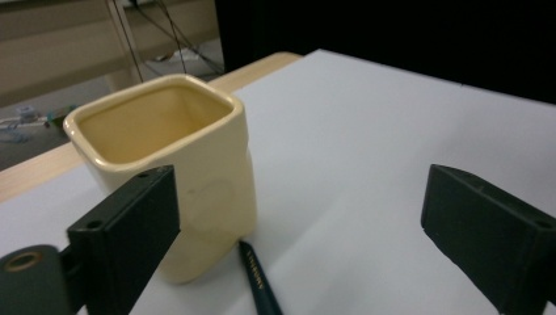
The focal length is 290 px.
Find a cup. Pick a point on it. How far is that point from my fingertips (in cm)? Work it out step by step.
Where the fingertips would meet: pixel (302, 176), depth ≈ 11.4 cm
Cup: pixel (168, 121), depth ≈ 20.7 cm
Ahead = object depth − fingertip depth = 20.7 − 11.4 = 9.3 cm
Right of the fingertips ≈ -8.9 cm
Down from the fingertips ≈ -3.4 cm
Total distance = √(ahead² + right² + down²) = √(9.3² + (-8.9)² + (-3.4)²) = 13.3 cm
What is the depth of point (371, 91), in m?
0.409
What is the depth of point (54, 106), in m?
1.730
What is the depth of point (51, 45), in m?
1.172
